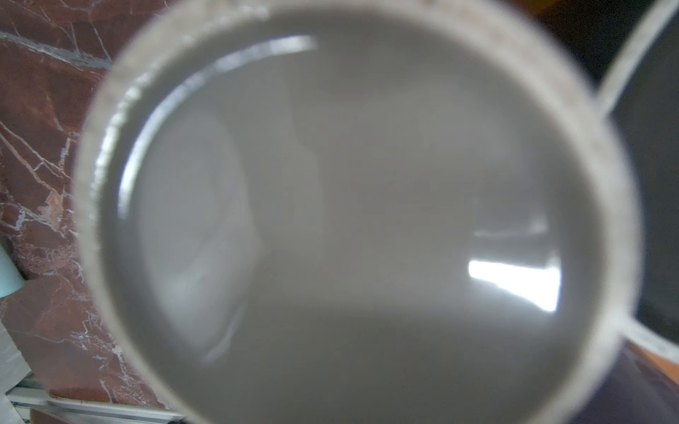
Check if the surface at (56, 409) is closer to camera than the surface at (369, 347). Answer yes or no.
No.
